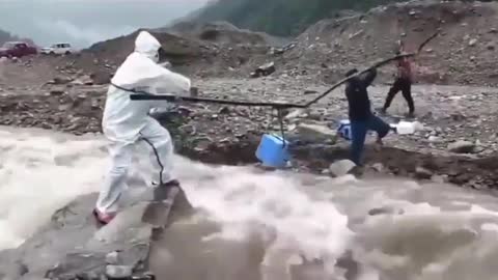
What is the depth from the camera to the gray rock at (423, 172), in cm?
813.3
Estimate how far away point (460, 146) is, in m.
8.922
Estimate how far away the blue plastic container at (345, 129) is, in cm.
911.7
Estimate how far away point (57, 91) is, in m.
13.355
